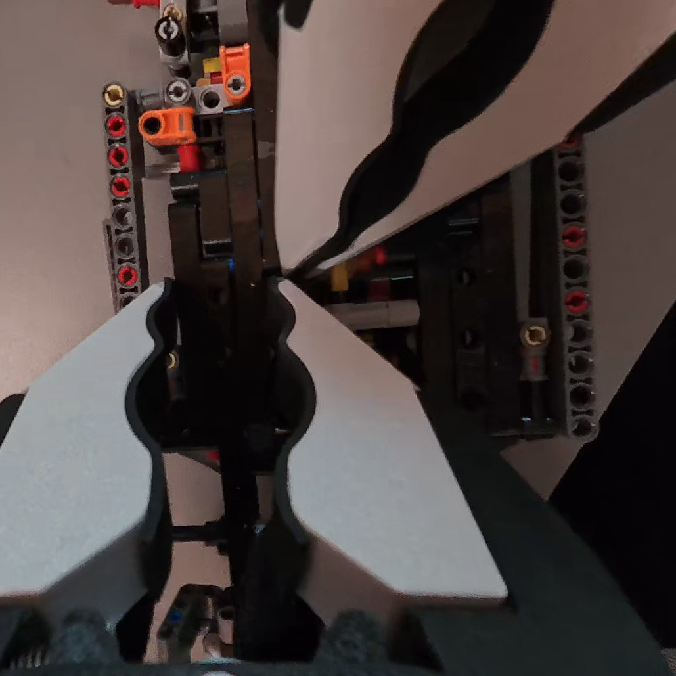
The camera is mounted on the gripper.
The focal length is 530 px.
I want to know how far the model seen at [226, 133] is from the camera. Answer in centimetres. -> Looks like 13.8cm.
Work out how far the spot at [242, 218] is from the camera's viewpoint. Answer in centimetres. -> 14.0cm or so.
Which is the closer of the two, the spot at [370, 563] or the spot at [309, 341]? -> The spot at [370, 563], it seems.
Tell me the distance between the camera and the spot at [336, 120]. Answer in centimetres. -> Roughly 9.9cm from the viewpoint.
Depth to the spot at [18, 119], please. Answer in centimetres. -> 16.2cm, roughly.
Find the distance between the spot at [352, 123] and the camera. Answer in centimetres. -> 10.0cm from the camera.
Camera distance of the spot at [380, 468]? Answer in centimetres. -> 8.2cm or so.
